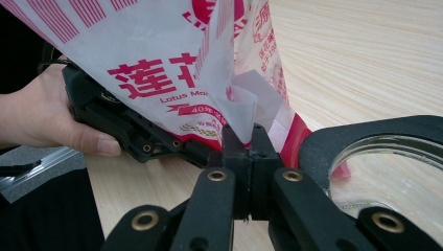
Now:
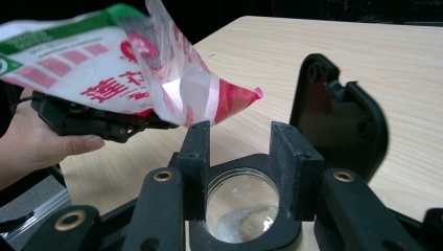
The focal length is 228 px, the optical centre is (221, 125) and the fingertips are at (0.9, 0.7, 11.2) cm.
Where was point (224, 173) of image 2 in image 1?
[360, 141]
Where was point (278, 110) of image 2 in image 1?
[366, 75]
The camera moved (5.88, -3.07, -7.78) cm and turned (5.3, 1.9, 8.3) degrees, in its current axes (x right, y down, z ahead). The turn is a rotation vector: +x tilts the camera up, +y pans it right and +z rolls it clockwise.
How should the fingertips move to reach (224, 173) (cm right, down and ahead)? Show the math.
Match in image 1: (360, 141)
Lens distortion: small
With the camera's turn undone = (360, 141) rotated by (-5.3, -1.9, -8.3) degrees = (353, 142)
Shift in x = 353 - 224 = 129 px
Pixels from centre = 353 - 221 = 132 px
Depth = (focal length · move right - pixels from centre · move ahead) / shift = (228 · 5.88 - 132 · (-7.78)) / 129 = (1340.64 - (-1026.96)) / 129 = 2367.6 / 129 = 18.4 cm
Right of the camera = (x - centre x) · depth / focal length = (224 - 221) · 18.4 / 228 = 0.2 cm
Down from the camera = (y - centre y) · depth / focal length = (173 - 125) · 18.4 / 228 = 3.9 cm
From the fingertips = (right, down, depth) - fingertips = (0.2, 3.9, 18.4) - (0.9, 0.7, 11.2) = (-0.7, 3.2, 7.2) cm
Between the fingers? no
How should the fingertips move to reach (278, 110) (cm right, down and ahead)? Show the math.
Match in image 1: (366, 75)
Lens distortion: small
With the camera's turn undone = (366, 75) rotated by (-5.3, -1.9, -8.3) degrees = (346, 78)
Shift in x = 346 - 278 = 68 px
Pixels from centre = 346 - 221 = 125 px
Depth = (focal length · move right - pixels from centre · move ahead) / shift = (228 · 5.88 - 125 · (-7.78)) / 68 = (1340.64 - (-972.5)) / 68 = 2313.14 / 68 = 34.0 cm
Right of the camera = (x - centre x) · depth / focal length = (278 - 221) · 34.0 / 228 = 8.5 cm
Down from the camera = (y - centre y) · depth / focal length = (110 - 125) · 34.0 / 228 = -2.2 cm
From the fingertips = (right, down, depth) - fingertips = (8.5, -2.2, 34.0) - (0.9, 0.7, 11.2) = (7.6, -2.9, 22.8) cm
Between the fingers? no
